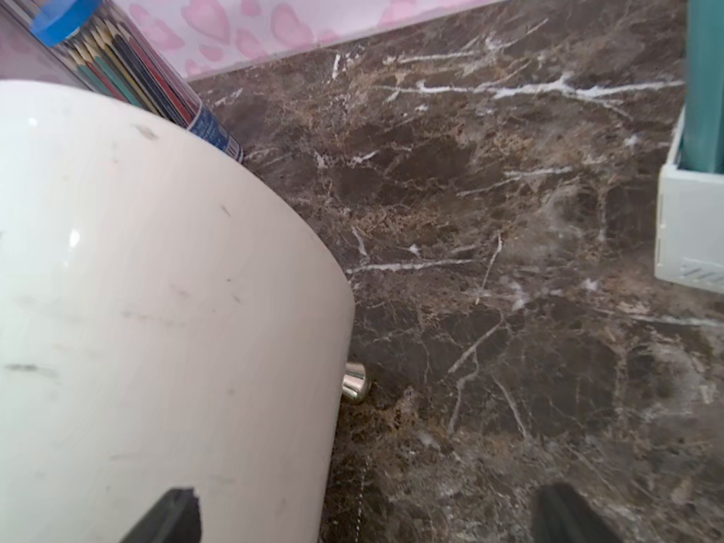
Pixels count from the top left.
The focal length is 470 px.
### Which way is the metal knob at (358, 398) from the fingertips, left or right, and how far? Use cm. Reply in plain English.
Roughly 0.3 centimeters left.

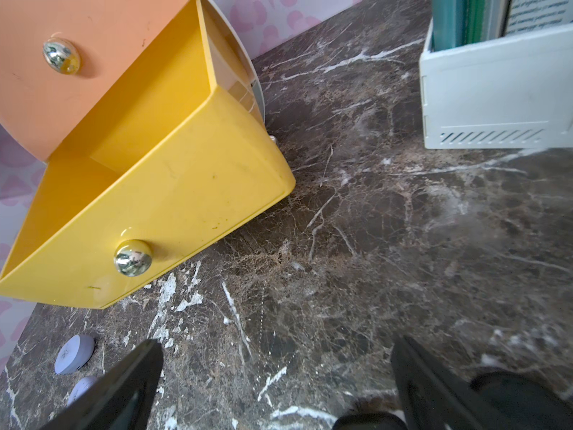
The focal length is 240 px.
### Which way is the white case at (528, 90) from the fingertips, left or right, and how far? Use cm. Reply in plain English.
Roughly 15.7 centimeters right.

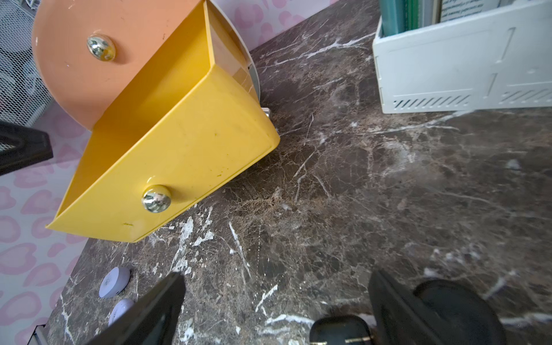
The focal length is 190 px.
### Which way is the white case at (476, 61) from the fingertips, left or right, and how far? Use cm. Reply in plain English.
Roughly 15.5 centimeters right.

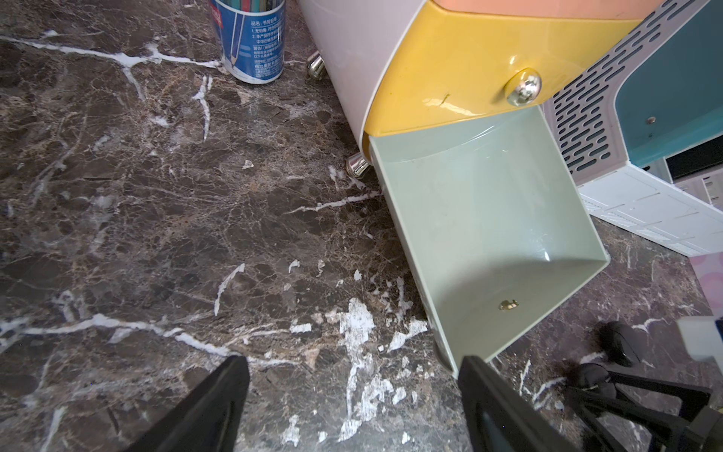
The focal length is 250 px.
### Which way is the blue-lidded pencil tube from the fingertips, left or right, and how far? Use cm. Reply in plain English.
Roughly 9.0 centimeters left.

